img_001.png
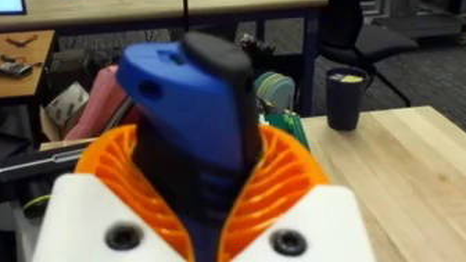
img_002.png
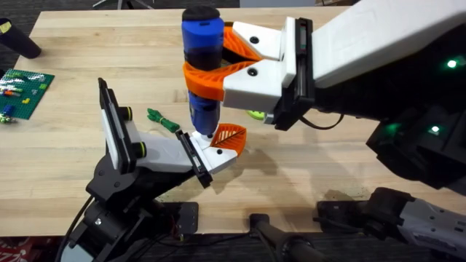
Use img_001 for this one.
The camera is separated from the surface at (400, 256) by 66.8 cm.
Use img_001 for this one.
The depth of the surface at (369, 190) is 79.2 cm.
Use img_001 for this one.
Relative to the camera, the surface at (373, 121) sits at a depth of 99.4 cm.
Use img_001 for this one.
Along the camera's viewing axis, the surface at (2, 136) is 94.3 cm out.
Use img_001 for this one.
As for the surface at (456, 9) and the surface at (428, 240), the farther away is the surface at (456, 9).
